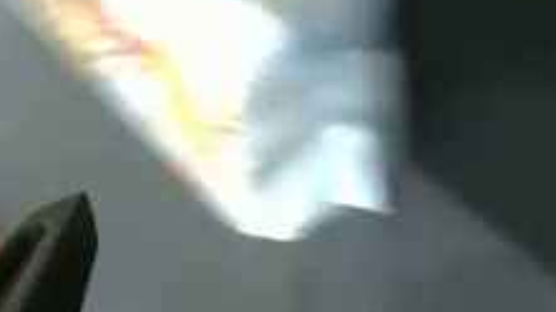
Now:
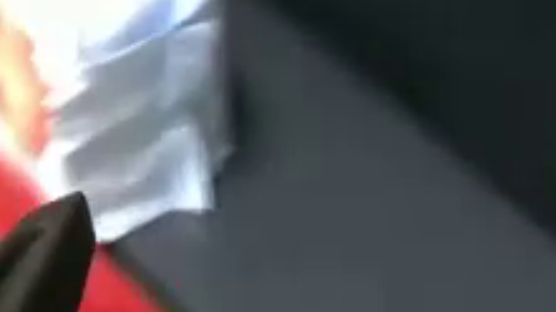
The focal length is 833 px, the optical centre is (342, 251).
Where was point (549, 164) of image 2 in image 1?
out of view
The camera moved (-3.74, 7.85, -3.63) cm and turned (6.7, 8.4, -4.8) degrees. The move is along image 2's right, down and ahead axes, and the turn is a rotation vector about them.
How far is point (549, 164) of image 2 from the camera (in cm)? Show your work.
Same point in image 1: out of view, so can't triangulate
Estimated depth ~ 36.8 cm
